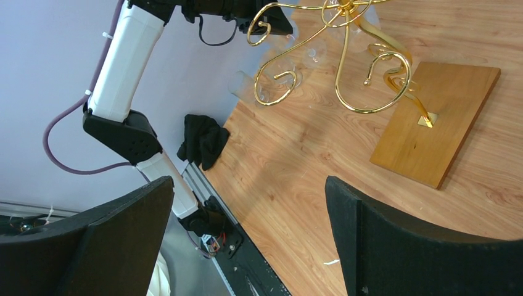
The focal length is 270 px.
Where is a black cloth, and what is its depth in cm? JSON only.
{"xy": [206, 135], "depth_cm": 86.2}
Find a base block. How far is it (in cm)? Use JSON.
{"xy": [416, 150], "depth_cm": 44.9}
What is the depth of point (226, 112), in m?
0.956
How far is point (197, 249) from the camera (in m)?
0.780
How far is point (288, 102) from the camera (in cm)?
72.6
